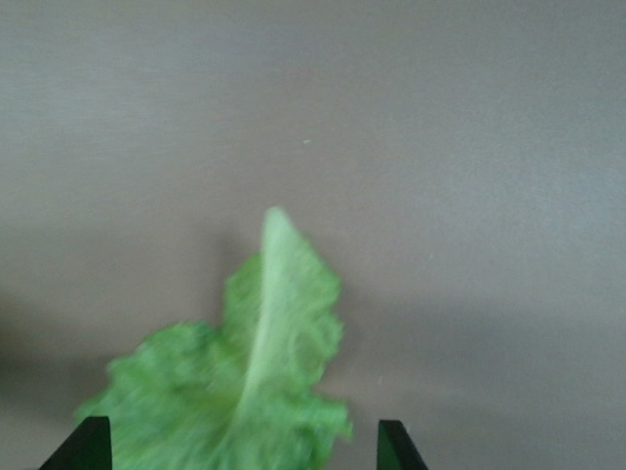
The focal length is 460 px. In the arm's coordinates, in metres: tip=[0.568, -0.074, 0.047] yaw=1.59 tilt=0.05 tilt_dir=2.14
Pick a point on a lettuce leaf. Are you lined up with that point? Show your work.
Lettuce leaf: at (224, 432)
Spot straight below the gripper: (249, 391)
Error right in the image ≈ -0.012 m
Error up in the image ≈ -0.022 m
Image right, in the arm's axes = (cos(yaw), sin(yaw)) = (cos(1.59), sin(1.59)) = (-0.019, 1.000)
Image up, in the arm's axes = (-sin(yaw), cos(yaw)) = (-1.000, -0.019)
Move = error right * image right + error up * image up = -0.012 * (-0.019, 1.000) + (-0.022) * (-1.000, -0.019) = (0.022, -0.012) m
Goal = tip + move = (0.568, -0.074) + (0.022, -0.012) = (0.590, -0.086) m
Distance to move = sqrt(0.022^2 + (-0.012)^2) = 0.025 m
Lined up (within 0.02 m)? 0.025 >= 0.02, so no
